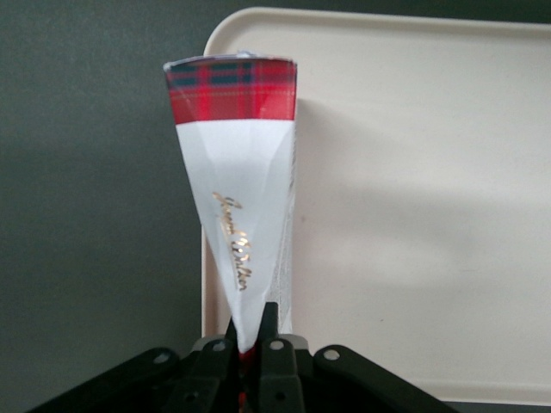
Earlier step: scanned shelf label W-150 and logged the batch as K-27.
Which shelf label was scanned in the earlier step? The shelf label scanned was W-150.
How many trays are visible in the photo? There is one tray.
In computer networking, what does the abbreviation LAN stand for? Local area network
What's the distance between pixel [228, 187] and pixel [366, 18] in inches? 6.2 in.
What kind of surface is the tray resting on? A plain dark grey-green surface
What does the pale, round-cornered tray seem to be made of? It seems to be made of plastic.
